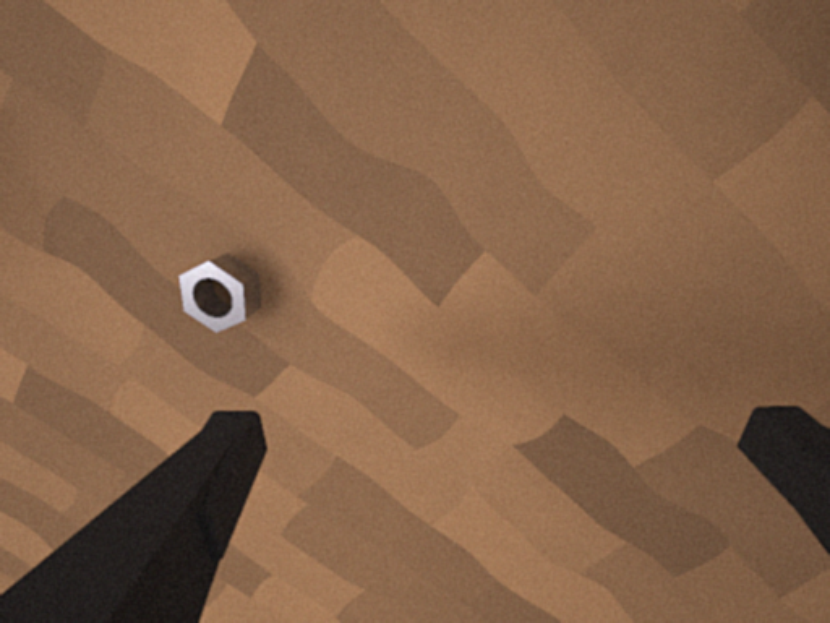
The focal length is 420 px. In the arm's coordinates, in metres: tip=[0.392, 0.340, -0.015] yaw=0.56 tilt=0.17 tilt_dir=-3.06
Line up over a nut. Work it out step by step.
Nut: at (208, 299)
Where the gripper would land: (498, 349)
Offset right in the image ≈ -0.088 m
Offset up in the image ≈ 0.014 m
Image right, in the arm's axes = (cos(yaw), sin(yaw)) = (cos(0.56), sin(0.56)) = (0.847, 0.531)
Image up, in the arm's axes = (-sin(yaw), cos(yaw)) = (-0.531, 0.847)
Move = offset right × image right + offset up × image up = -0.088 × (0.847, 0.531) + 0.014 × (-0.531, 0.847) = (-0.082, -0.035) m
New position = tip + move = (0.392, 0.340) + (-0.082, -0.035) = (0.310, 0.305) m
Distance to move = √((-0.082)² + (-0.035)²) = 0.089 m
Lined up before the move (within 0.02 m)? 0.089 ≥ 0.02, so no
